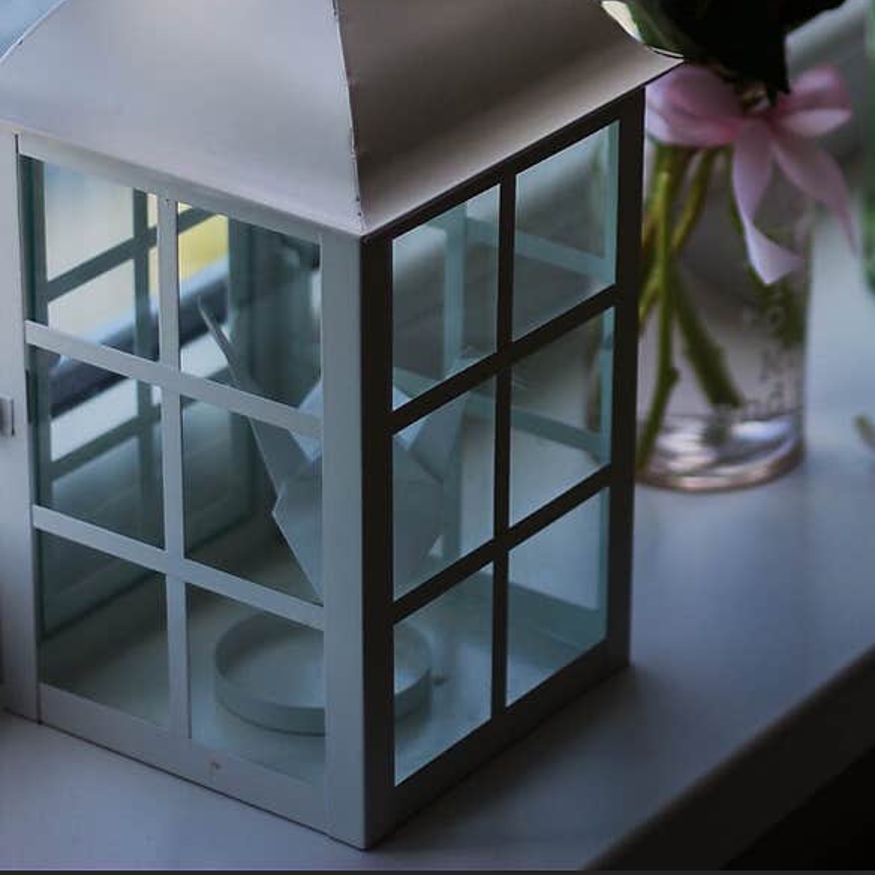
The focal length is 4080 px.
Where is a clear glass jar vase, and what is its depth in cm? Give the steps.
Position in the image: (716, 330)
Opposite edges: (713, 152), (721, 489)
Size in the image = √((721 − 713)² + (489 − 152)²) = 337 px
Actual size ≈ 13.1 cm
Distance from the camera = focal length × actual size ÷ size in the image = 4080 × 13.1 ÷ 337 = 158.6 cm
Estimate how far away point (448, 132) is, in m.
1.31
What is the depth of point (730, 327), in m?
1.58
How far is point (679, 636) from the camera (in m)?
1.51
